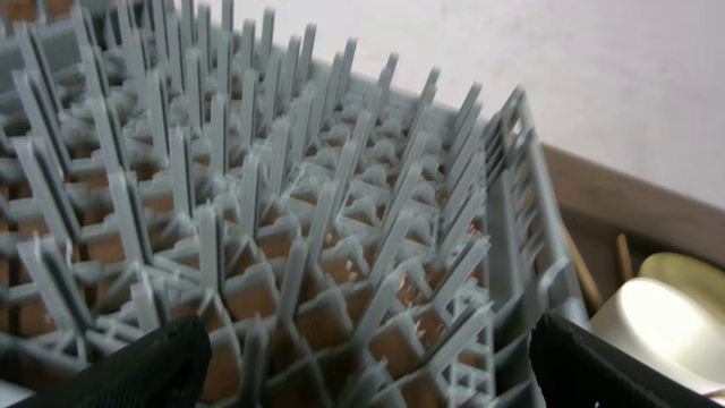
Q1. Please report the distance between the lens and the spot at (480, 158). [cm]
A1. 32.3

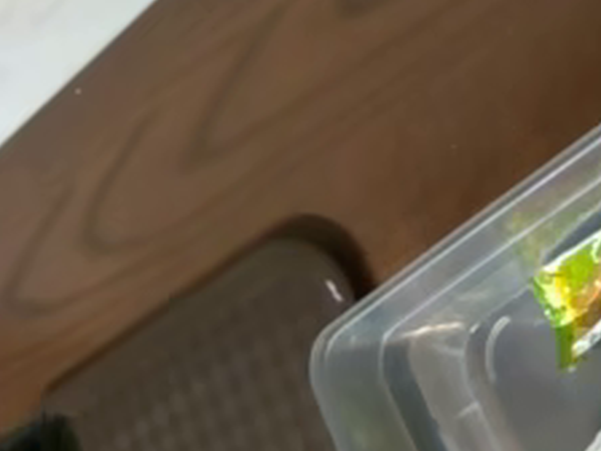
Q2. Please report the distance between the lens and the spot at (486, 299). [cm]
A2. 40.2

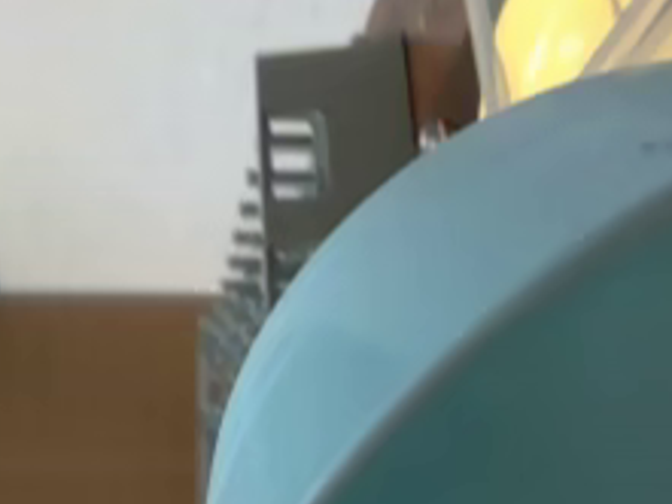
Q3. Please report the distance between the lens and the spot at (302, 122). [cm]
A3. 64.6

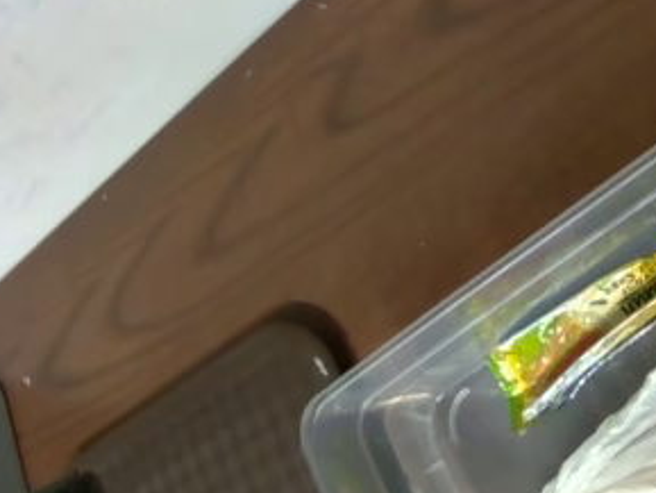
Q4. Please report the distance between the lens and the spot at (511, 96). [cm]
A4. 40.6

